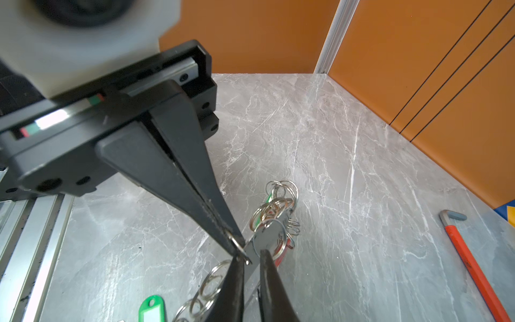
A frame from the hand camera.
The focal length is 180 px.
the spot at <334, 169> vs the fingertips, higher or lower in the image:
higher
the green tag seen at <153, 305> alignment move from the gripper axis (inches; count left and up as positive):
(3.9, -4.9)
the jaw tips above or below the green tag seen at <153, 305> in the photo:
above
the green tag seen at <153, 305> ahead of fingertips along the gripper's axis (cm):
4.0
